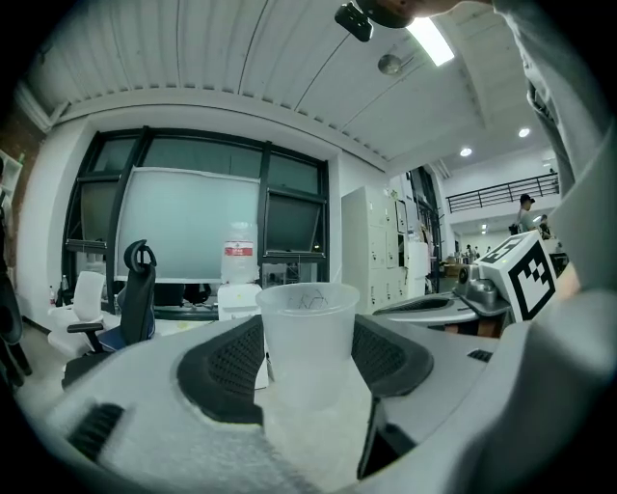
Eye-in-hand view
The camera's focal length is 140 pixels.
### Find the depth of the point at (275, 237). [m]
1.831 m

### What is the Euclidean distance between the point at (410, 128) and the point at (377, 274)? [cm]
215.4 cm

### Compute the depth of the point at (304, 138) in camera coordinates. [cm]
165.2 cm

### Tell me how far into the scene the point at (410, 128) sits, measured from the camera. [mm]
1524 mm

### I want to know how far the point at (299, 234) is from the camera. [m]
2.029 m

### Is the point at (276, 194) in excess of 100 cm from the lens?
yes

